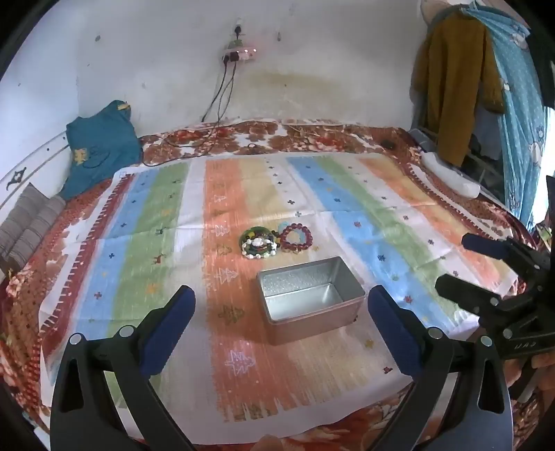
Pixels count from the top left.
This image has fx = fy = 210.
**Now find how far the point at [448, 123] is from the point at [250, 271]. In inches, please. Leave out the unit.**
43.6

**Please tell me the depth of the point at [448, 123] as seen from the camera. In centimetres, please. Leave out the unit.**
70.2

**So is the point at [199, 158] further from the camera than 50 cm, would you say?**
Yes.

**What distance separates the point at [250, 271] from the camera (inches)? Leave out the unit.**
14.6

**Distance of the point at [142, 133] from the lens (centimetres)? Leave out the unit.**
86.8

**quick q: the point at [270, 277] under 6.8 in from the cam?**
No.

